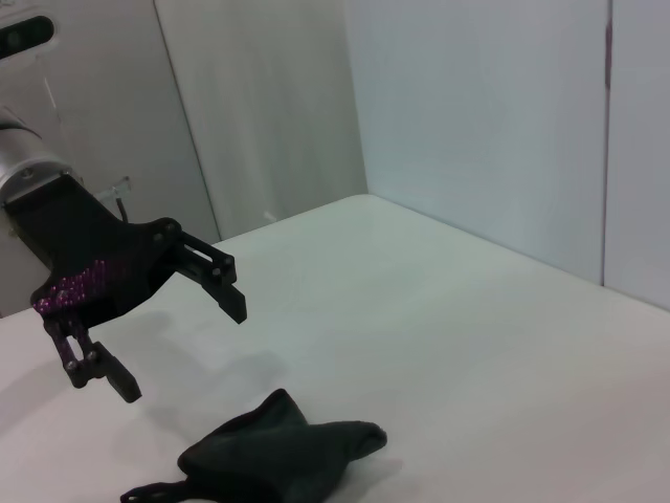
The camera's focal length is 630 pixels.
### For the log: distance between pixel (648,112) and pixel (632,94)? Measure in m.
approximately 0.018 metres

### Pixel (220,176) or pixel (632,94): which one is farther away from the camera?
pixel (220,176)

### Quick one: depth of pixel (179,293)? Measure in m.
approximately 0.678 metres

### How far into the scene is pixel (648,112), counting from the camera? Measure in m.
approximately 0.470 metres

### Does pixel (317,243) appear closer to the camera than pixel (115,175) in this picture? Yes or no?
yes

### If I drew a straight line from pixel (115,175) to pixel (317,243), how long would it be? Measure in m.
approximately 1.254 metres

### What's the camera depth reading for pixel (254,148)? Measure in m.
approximately 1.582 metres

